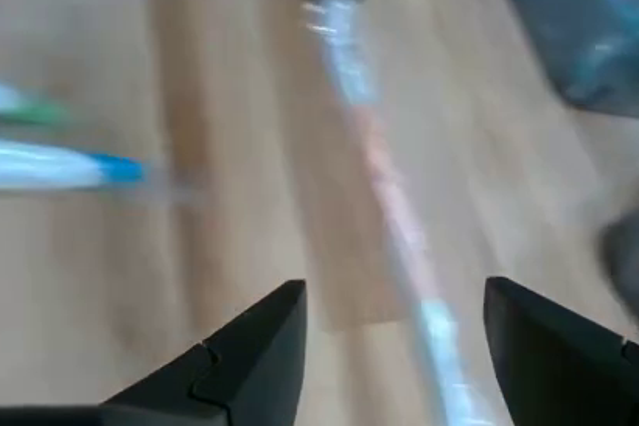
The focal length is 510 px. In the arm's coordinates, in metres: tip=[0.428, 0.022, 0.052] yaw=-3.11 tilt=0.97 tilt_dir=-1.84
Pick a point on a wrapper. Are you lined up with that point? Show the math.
Wrapper: at (432, 325)
Where the gripper would land if lowered straight down: (309, 366)
Offset right in the image ≈ 0.049 m
Offset up in the image ≈ 0.020 m
Image right, in the arm's axes = (cos(yaw), sin(yaw)) = (cos(-3.11), sin(-3.11)) = (-1.000, -0.032)
Image up, in the arm's axes = (-sin(yaw), cos(yaw)) = (0.032, -1.000)
Move = offset right × image right + offset up × image up = 0.049 × (-1.000, -0.032) + 0.020 × (0.032, -1.000) = (-0.048, -0.022) m
Target = tip + move = (0.428, 0.022) + (-0.048, -0.022) = (0.380, 0.000) m
Distance to move = √((-0.048)² + (-0.022)²) = 0.053 m
Lined up (within 0.02 m)? 0.053 ≥ 0.02, so no
